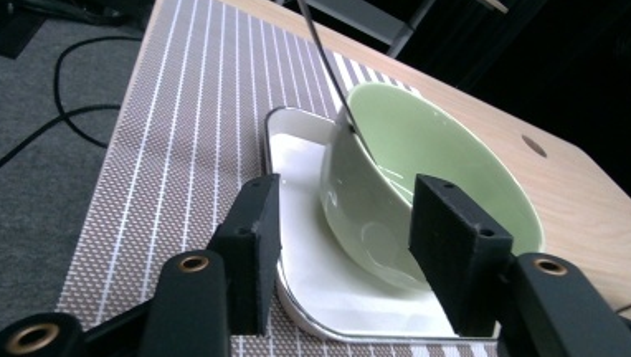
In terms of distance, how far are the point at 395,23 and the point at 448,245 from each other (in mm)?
2237

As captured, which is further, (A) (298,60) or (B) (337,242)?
(A) (298,60)

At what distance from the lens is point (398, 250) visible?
0.499 feet

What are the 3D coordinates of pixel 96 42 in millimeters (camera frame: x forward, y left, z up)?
(1265, 778, 484)

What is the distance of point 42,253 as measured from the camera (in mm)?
736

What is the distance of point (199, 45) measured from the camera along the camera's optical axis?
0.901 feet

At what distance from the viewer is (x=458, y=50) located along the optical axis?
2544 millimetres

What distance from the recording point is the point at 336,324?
165 millimetres

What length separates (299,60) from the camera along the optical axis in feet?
1.133

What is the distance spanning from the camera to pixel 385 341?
6.21 inches

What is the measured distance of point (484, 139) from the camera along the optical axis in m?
0.460

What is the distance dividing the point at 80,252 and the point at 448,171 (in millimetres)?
206

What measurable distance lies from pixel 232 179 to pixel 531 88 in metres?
1.791

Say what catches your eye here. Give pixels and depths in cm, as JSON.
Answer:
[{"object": "green bowl", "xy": [372, 223], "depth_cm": 15.3}]

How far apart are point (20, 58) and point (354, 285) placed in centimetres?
131.0

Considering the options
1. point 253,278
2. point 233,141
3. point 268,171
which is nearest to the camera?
point 253,278

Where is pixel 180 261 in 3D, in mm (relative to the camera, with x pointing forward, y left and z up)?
(65, 25, -15)

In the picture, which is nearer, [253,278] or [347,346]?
[253,278]
